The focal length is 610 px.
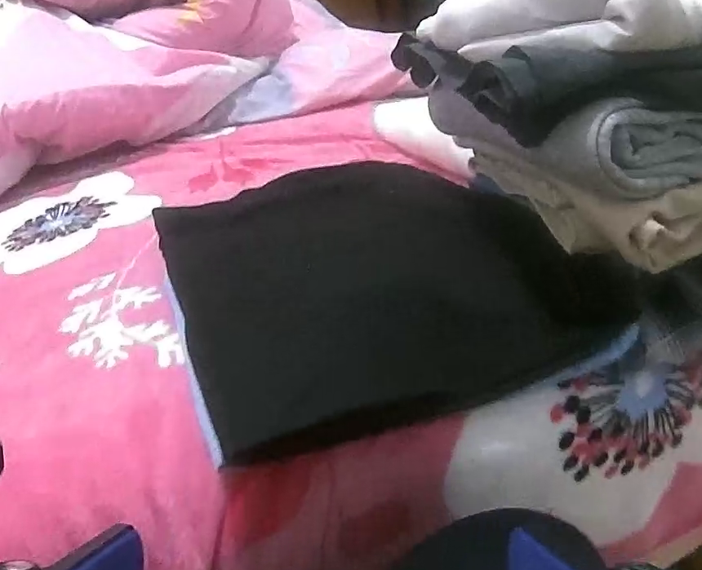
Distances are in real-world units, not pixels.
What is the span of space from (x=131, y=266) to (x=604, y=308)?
0.352 m

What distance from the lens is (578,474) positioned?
1.096ft

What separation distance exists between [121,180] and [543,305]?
56.5 cm

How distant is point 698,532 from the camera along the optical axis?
423 mm

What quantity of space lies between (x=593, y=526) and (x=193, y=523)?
25.5cm

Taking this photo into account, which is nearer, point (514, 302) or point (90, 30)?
point (514, 302)

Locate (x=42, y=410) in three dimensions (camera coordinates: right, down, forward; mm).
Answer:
(-178, 68, 315)

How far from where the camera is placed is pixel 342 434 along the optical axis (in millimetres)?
269

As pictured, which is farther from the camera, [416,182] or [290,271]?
[416,182]

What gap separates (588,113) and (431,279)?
12.9 centimetres

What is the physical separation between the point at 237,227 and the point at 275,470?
8.48 inches

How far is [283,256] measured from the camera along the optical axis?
39.1 centimetres

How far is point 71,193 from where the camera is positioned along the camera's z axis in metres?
0.703

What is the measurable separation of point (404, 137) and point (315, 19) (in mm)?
594

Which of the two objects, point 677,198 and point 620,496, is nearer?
point 677,198

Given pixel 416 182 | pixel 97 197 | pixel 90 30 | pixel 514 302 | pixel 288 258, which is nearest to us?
pixel 514 302

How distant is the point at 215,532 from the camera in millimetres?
265

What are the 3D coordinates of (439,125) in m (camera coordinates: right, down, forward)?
(0.069, -0.127, 0.468)

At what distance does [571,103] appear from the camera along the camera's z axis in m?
0.282

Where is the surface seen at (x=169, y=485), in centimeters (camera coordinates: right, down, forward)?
(-8.7, 9.4, 27.0)

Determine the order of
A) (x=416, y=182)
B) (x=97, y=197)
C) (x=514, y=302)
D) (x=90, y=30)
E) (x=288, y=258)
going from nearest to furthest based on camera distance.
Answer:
(x=514, y=302)
(x=288, y=258)
(x=416, y=182)
(x=97, y=197)
(x=90, y=30)

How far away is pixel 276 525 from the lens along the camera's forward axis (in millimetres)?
279

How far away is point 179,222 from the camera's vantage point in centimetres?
46.4
